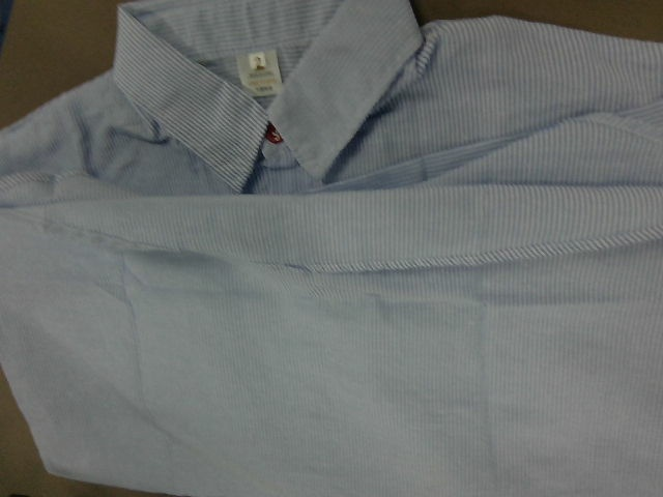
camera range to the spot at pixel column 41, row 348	15.5 inches.
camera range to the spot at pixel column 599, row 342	11.8 inches.
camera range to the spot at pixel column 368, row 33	10.5 inches.
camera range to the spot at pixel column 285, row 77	11.2 inches.
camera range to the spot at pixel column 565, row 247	10.5 inches.
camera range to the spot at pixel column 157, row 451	16.1 inches.
